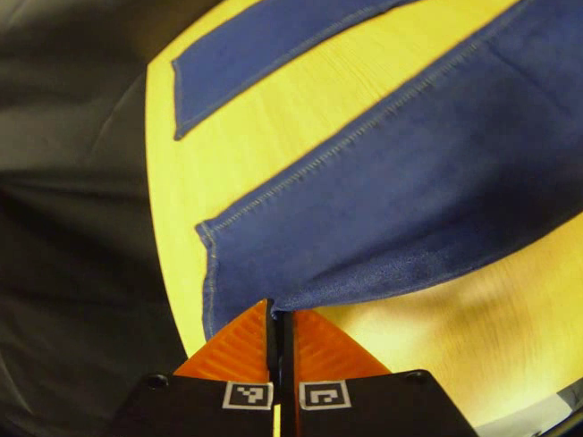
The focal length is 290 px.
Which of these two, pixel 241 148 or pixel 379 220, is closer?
pixel 379 220

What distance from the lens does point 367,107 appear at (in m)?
0.209

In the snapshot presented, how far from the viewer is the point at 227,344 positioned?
0.332 feet

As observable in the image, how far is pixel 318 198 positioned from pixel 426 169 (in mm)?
80

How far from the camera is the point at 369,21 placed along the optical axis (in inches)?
8.75

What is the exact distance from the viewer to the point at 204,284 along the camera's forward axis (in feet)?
0.840

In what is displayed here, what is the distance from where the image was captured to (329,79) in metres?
0.235

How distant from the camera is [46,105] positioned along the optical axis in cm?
40.1

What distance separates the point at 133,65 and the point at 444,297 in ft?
2.260

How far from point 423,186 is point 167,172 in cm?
29.7

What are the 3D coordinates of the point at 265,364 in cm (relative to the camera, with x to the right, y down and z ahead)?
(-0.9, 5.9, 8.9)

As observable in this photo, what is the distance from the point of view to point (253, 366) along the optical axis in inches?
3.41

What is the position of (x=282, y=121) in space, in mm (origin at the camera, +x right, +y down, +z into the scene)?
(-9, -103, 254)

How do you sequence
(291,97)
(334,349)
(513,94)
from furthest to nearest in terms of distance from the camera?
(291,97)
(513,94)
(334,349)

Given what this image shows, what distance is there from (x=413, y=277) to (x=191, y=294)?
8.25 inches

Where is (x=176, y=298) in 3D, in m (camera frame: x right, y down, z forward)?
(-0.122, 0.101, 0.281)

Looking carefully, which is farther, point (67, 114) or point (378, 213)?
point (67, 114)

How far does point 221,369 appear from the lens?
83 mm

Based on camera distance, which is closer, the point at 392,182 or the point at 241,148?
the point at 392,182

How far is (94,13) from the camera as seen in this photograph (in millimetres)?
266

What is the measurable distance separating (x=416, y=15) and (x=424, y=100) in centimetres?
13.4

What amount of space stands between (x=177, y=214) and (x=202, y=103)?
165mm

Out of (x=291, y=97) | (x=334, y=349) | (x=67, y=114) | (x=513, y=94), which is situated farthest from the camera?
(x=67, y=114)
